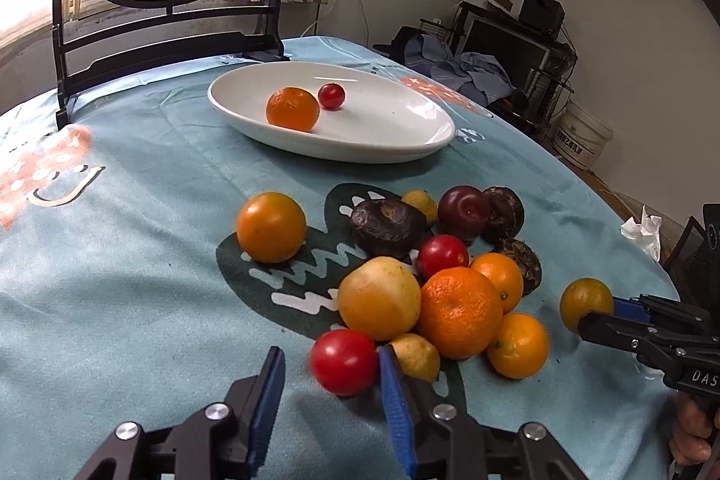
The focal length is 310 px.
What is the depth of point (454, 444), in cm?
6.5
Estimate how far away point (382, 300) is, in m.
0.13
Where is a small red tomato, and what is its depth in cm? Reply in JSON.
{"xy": [343, 359], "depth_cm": 11.7}
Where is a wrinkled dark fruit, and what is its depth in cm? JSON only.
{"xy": [385, 227], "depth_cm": 17.5}
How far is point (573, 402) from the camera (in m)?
0.14
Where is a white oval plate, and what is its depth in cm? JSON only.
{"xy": [385, 122], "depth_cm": 31.2}
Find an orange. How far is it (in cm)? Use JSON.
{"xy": [460, 304], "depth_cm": 13.3}
